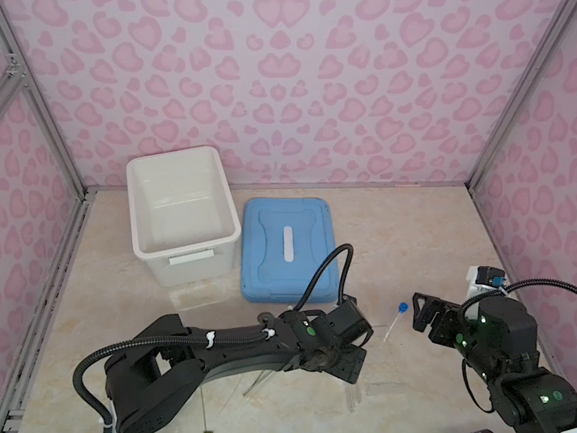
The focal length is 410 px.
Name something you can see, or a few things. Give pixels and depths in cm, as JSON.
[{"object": "white plastic storage bin", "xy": [183, 219], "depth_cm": 115.4}, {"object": "clear glass stirring rod", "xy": [235, 388], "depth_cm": 86.3}]
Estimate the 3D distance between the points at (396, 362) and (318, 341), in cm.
36.6
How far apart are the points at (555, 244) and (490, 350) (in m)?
0.556
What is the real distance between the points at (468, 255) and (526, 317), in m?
0.581
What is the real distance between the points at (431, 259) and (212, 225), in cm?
58.9
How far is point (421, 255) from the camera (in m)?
1.081
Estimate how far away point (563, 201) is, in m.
0.926
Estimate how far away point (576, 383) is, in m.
0.890
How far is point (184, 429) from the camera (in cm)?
81.7
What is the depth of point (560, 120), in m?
0.926
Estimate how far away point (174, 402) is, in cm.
47.0
